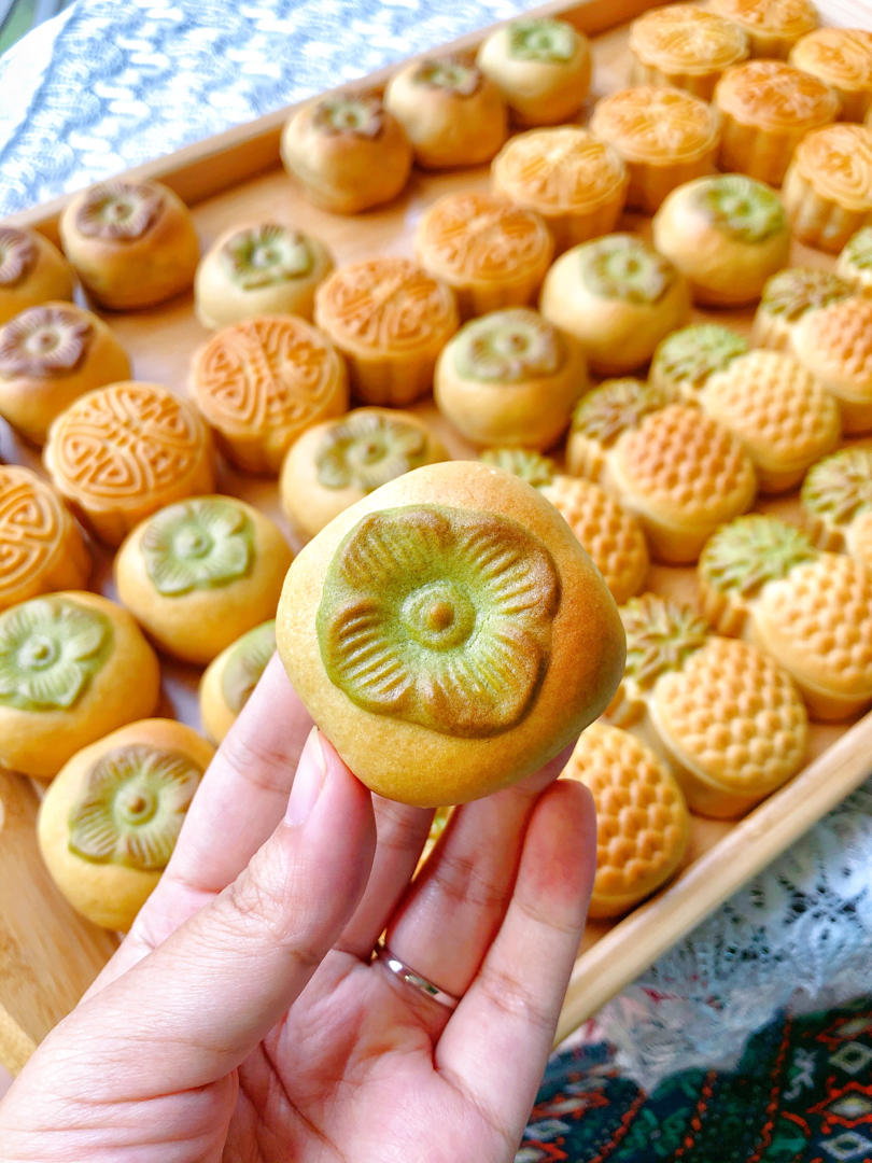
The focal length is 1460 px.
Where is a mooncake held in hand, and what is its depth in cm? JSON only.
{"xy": [449, 633], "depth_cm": 20.2}
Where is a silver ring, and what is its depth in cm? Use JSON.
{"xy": [416, 978], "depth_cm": 24.9}
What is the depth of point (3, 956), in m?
0.286
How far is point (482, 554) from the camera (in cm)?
20.3
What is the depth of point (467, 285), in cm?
37.2
